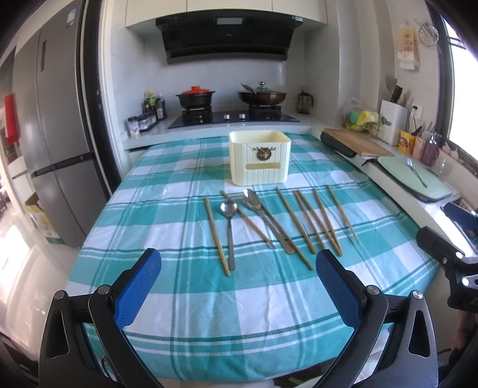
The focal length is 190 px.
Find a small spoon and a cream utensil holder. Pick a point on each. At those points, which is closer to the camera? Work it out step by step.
Small spoon: pixel (228, 206), depth ≈ 41.3 cm
Cream utensil holder: pixel (259, 155), depth ≈ 46.3 cm
Depths: 41.3 < 46.3
Answer: small spoon
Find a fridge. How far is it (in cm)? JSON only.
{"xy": [87, 171], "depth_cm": 80.1}
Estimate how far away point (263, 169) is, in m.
0.490
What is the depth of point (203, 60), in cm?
108.5
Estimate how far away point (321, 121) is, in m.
1.043
